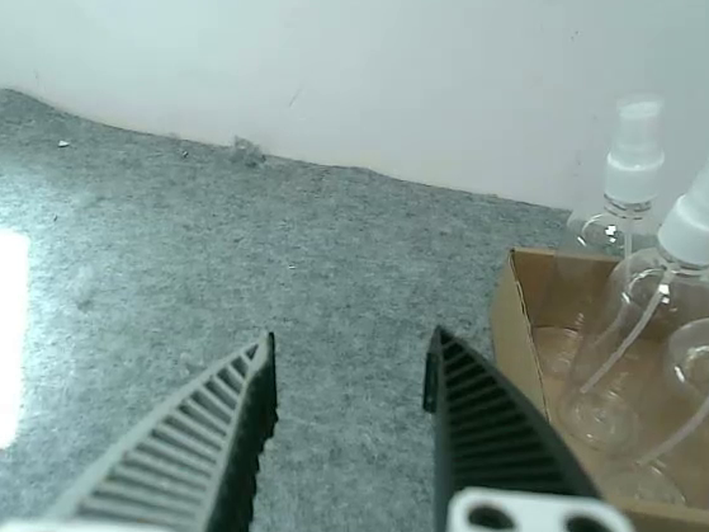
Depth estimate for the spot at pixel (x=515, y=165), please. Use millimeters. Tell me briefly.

I'd say 463mm.

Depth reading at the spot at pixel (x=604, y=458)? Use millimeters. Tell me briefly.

The camera is 278mm from the spot at pixel (x=604, y=458).

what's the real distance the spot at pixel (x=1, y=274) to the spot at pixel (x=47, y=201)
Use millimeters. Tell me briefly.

approx 87mm

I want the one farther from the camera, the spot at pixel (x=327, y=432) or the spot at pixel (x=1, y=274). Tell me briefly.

I think the spot at pixel (x=1, y=274).

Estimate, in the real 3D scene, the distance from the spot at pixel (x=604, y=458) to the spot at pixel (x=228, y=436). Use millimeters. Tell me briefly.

Just about 241mm.

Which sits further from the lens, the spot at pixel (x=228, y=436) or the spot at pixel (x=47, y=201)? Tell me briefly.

The spot at pixel (x=47, y=201) is further.

